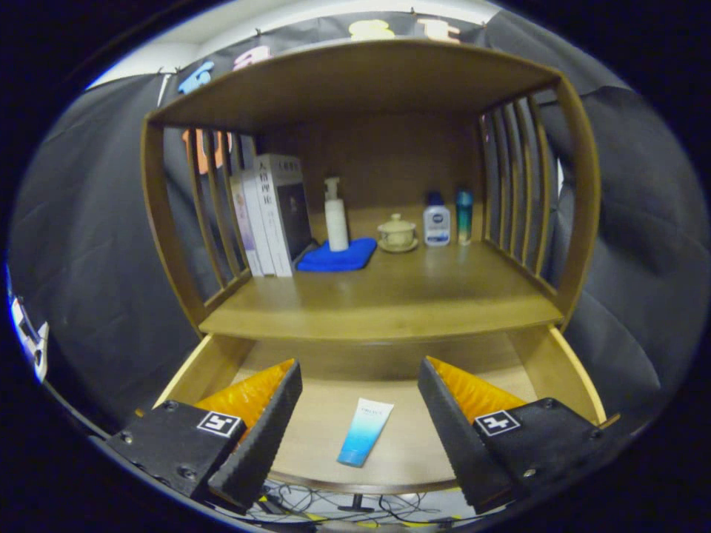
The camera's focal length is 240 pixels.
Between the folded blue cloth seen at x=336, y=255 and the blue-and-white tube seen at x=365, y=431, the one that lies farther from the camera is the folded blue cloth.
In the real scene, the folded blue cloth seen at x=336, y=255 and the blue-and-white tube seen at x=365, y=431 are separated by 36 centimetres, point to point.
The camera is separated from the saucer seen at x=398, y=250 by 49 centimetres.
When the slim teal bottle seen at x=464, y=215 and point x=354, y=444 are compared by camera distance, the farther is the slim teal bottle seen at x=464, y=215.
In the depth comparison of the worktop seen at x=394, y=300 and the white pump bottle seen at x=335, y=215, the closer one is the worktop.
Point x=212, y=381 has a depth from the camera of 28 centimetres.
